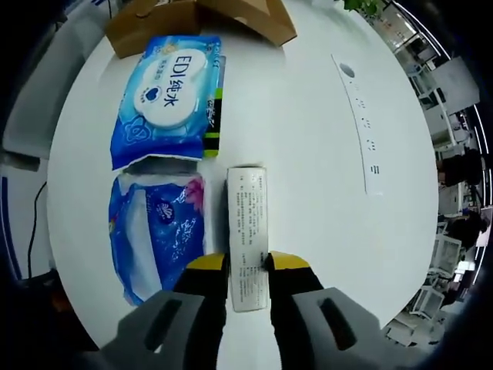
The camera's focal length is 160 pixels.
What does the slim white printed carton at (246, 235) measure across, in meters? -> roughly 0.028 meters
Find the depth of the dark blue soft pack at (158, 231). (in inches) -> roughly 3.9 inches
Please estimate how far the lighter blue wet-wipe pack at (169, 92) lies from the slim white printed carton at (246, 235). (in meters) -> roughly 0.148 meters
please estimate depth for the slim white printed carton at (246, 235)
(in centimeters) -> roughly 11.2 centimeters
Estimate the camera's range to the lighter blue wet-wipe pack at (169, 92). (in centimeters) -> roughly 13.0 centimeters
